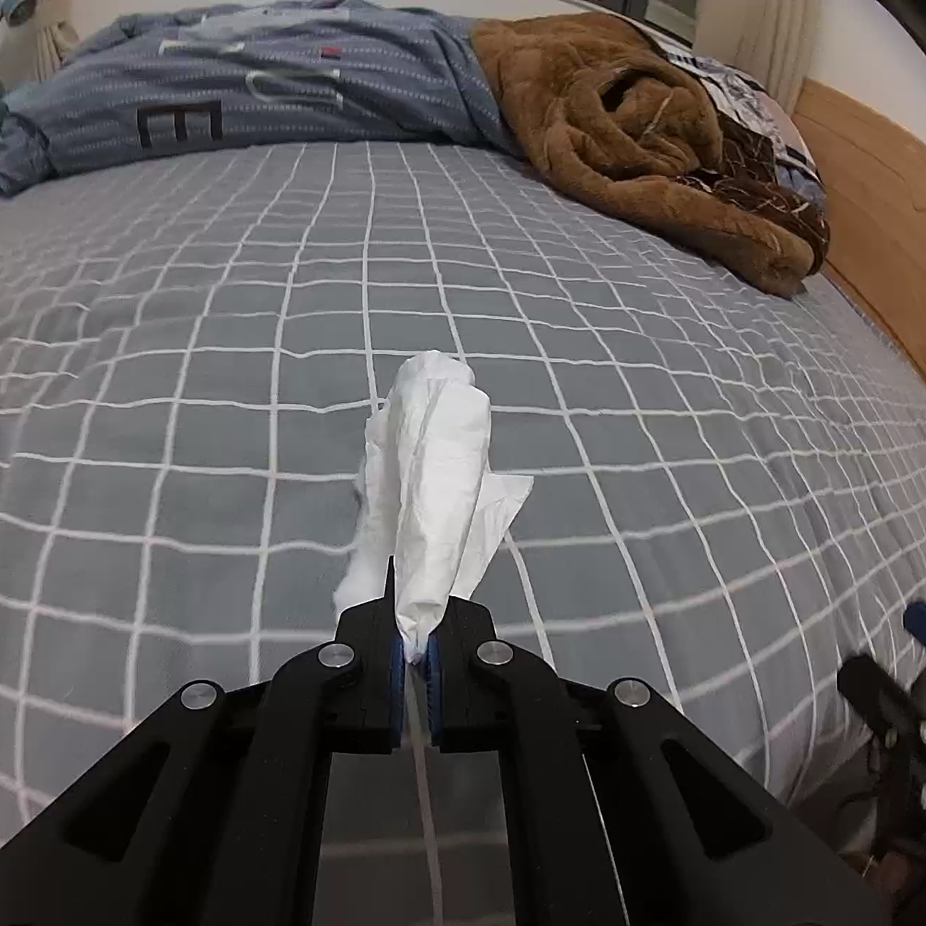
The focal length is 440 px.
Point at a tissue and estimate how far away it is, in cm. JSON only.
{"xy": [437, 509], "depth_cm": 9.8}
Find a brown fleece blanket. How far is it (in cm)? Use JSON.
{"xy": [611, 120], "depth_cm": 44.1}
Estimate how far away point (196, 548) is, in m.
0.151
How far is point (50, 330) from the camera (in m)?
0.216
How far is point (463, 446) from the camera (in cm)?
10.8
